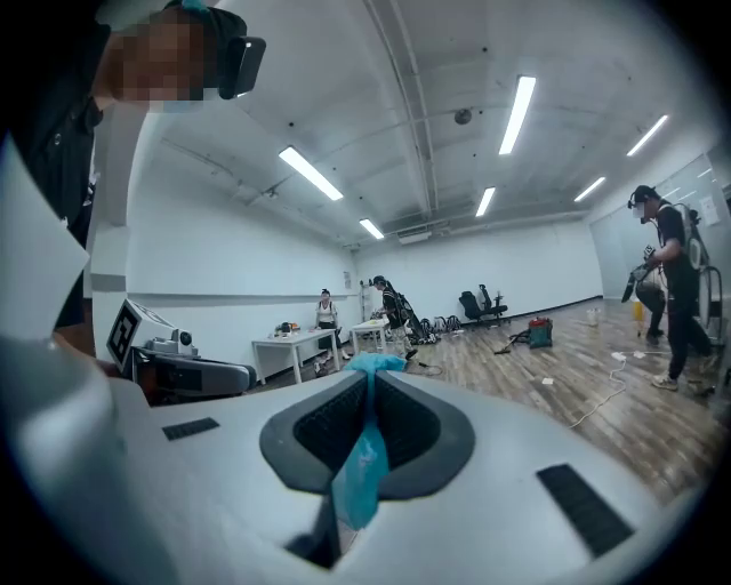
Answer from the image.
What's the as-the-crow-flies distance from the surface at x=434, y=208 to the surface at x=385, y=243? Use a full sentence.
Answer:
The distance of the surface at x=434, y=208 from the surface at x=385, y=243 is about 6.6 feet.
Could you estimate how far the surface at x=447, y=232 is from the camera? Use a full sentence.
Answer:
From the viewpoint of this photo, the surface at x=447, y=232 is 15.2 feet away.
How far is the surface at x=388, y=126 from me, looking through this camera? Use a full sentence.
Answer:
The camera is separated from the surface at x=388, y=126 by 6.2 feet.
